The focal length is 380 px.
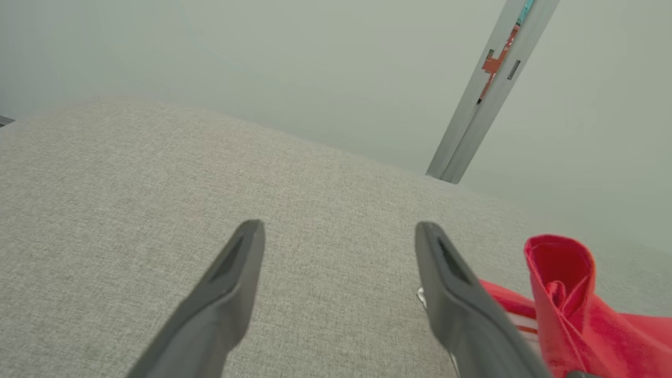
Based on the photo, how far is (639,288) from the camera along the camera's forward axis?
37.8 cm

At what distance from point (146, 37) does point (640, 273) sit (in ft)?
2.802

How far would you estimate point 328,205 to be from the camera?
13.52 inches

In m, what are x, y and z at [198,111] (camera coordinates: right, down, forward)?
(-0.169, -0.096, 0.469)

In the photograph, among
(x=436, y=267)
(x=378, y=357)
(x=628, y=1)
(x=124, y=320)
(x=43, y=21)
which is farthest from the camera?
(x=43, y=21)

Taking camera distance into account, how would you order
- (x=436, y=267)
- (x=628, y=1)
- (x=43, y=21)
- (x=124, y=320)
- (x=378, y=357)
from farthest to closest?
(x=43, y=21)
(x=628, y=1)
(x=378, y=357)
(x=124, y=320)
(x=436, y=267)

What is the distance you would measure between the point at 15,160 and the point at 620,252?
0.629 meters

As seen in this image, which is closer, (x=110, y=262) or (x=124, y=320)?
(x=124, y=320)

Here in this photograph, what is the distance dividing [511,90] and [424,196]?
419 millimetres

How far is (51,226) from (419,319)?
254mm

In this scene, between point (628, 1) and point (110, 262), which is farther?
point (628, 1)

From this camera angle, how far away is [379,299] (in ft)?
0.853

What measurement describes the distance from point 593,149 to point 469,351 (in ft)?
2.747

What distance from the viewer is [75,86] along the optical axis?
2.575ft

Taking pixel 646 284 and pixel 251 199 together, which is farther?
pixel 646 284

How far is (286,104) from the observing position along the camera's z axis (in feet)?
2.494

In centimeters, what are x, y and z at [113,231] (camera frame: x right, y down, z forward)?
(-15.0, 2.9, 25.0)

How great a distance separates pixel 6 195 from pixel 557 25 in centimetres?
78.1

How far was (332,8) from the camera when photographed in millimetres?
673

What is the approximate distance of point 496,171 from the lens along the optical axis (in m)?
0.793

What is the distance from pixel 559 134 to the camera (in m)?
0.742

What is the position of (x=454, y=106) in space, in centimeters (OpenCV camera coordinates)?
(22.6, -15.7, 73.7)

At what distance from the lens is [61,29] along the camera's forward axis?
28.78 inches
